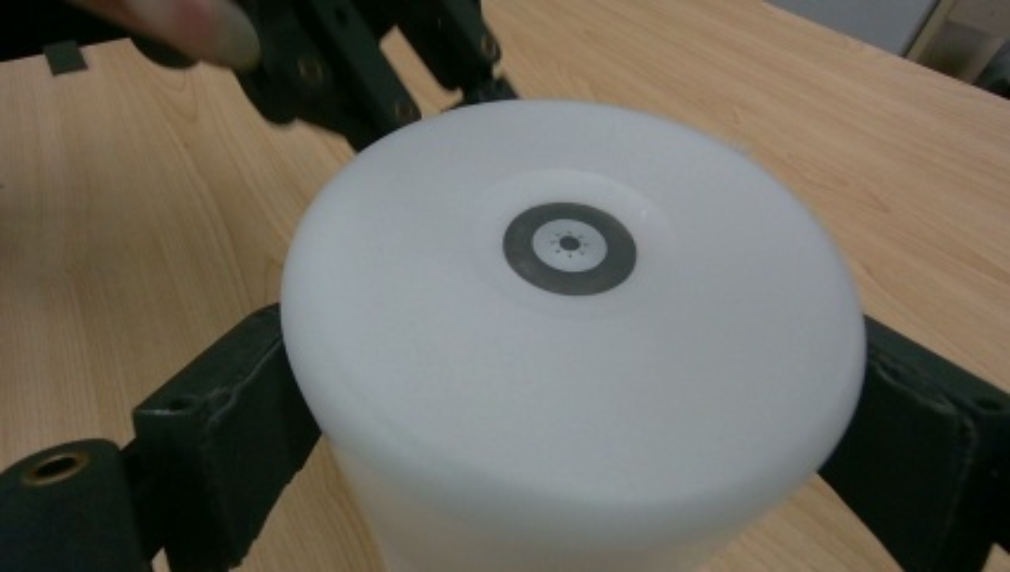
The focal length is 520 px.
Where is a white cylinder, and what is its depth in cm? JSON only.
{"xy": [570, 303], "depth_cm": 6.5}
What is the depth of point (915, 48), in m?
1.272
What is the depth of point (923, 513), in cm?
6.6
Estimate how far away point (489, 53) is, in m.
0.141
